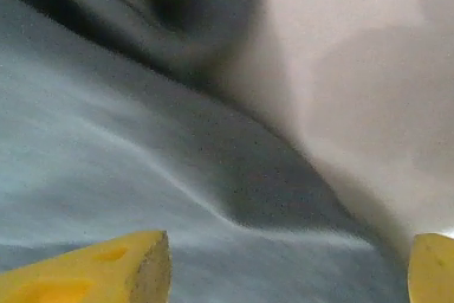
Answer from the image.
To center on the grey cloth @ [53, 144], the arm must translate left.
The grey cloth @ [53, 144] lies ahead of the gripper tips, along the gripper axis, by 37 mm.
